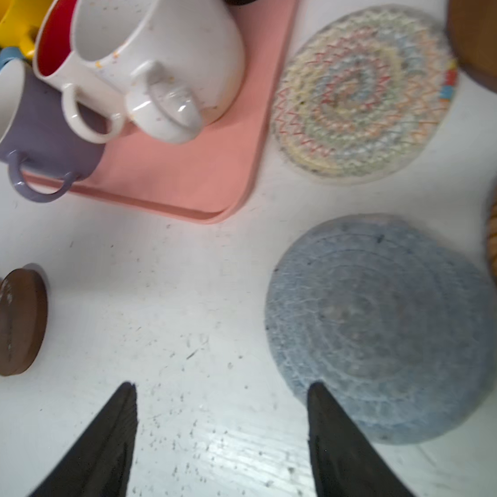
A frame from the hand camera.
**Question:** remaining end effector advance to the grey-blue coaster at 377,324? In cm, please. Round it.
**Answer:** The grey-blue coaster at 377,324 is 6 centimetres ahead.

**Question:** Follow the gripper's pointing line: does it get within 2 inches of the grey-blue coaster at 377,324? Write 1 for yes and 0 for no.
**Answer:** 0

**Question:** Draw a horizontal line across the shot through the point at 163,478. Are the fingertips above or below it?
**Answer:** The fingertips appear above the point at 163,478 in the shot.

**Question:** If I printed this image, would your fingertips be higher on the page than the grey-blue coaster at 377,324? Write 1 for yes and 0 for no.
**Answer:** 0.

